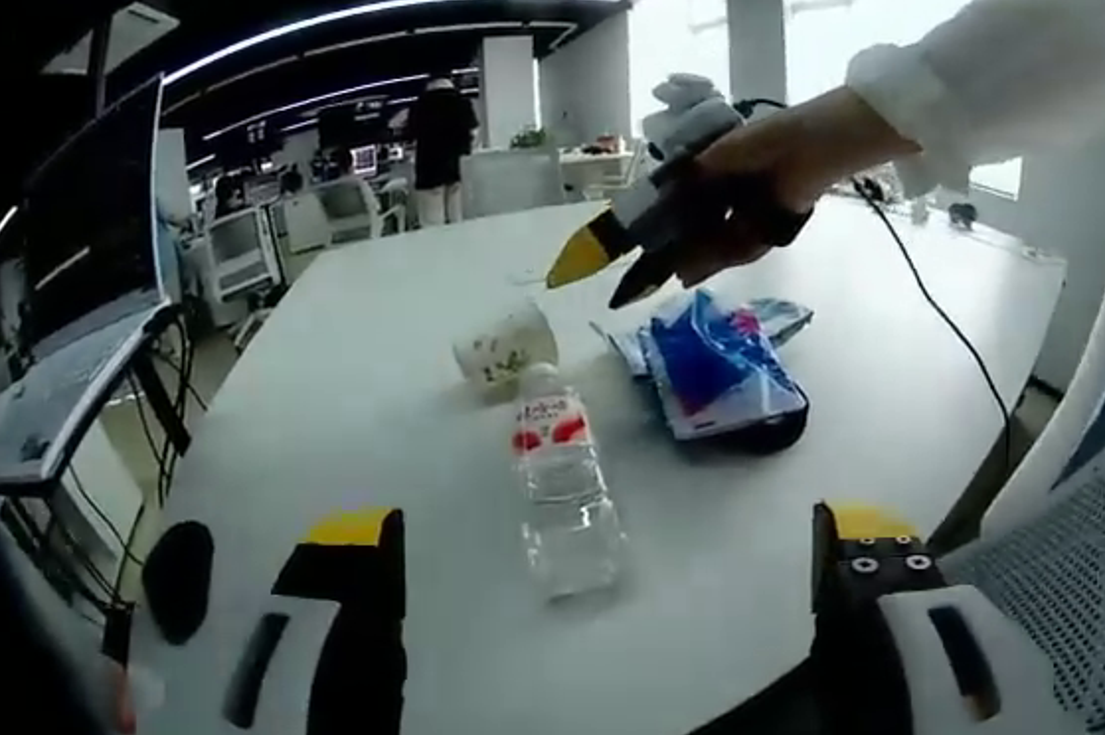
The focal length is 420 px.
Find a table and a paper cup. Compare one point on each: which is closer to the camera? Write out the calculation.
Table: at (358, 352), depth: about 43.8 cm
Paper cup: at (503, 346), depth: about 34.5 cm
Compare the depths: 34.5 < 43.8
Closer to the camera: paper cup
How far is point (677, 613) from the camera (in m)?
0.177
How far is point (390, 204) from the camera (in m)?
2.818
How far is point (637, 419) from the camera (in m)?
0.326
